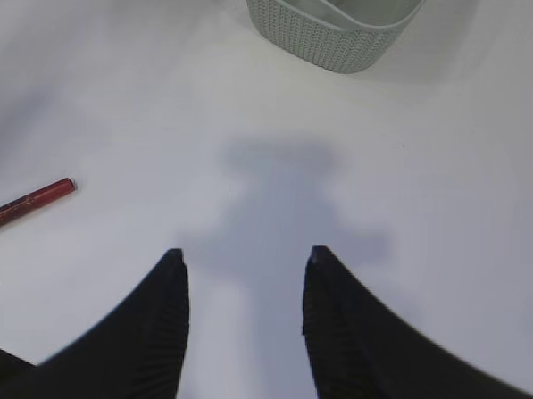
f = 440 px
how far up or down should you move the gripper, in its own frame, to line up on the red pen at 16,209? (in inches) down by 4.1 in
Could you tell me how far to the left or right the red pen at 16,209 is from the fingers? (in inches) left by 7.0 in
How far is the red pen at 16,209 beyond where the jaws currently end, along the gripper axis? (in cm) approx. 21.4 cm
